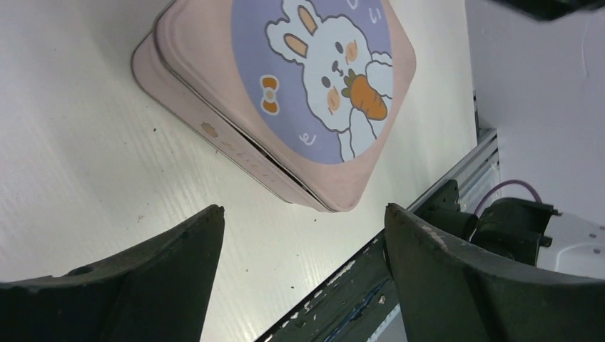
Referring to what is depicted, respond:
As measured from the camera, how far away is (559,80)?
20.40 inches

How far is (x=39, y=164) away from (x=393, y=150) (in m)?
0.342

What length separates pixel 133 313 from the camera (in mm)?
70

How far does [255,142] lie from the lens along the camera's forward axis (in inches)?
7.47

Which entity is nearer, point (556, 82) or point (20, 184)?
point (20, 184)

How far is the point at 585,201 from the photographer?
22.30 inches

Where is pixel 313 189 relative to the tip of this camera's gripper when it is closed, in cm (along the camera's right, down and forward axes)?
(0.6, -0.6, 7.1)

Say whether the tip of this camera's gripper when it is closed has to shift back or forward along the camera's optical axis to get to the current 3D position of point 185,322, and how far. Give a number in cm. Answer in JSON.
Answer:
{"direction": "back", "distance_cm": 4.8}

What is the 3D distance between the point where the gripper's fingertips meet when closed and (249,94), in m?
0.078

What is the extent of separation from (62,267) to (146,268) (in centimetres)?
15.1

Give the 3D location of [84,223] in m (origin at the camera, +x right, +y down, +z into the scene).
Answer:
(-0.136, 0.031, 0.186)

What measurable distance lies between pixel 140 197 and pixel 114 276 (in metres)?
0.153

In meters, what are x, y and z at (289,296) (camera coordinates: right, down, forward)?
(-0.018, 0.120, 0.299)

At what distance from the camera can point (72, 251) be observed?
0.184 m

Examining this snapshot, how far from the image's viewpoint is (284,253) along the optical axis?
0.291 meters

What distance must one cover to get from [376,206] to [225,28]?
276mm

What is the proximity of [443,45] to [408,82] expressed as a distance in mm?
215

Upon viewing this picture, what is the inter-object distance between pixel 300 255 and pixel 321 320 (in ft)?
0.277

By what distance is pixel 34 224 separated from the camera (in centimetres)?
17.1

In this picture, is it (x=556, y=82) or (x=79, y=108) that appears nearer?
(x=79, y=108)

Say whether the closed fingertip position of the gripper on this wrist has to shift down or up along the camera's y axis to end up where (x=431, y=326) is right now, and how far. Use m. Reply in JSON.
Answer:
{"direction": "down", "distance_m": 0.028}

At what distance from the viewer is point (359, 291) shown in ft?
1.205

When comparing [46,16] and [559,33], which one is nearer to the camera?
[46,16]

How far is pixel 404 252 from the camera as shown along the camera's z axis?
0.118m

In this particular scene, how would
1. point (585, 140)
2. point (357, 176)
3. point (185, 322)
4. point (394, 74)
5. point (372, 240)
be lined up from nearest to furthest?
point (185, 322)
point (357, 176)
point (394, 74)
point (372, 240)
point (585, 140)

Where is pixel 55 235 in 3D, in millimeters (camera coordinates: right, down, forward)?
(-147, 37, 178)

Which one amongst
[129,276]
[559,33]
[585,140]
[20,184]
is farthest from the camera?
[585,140]
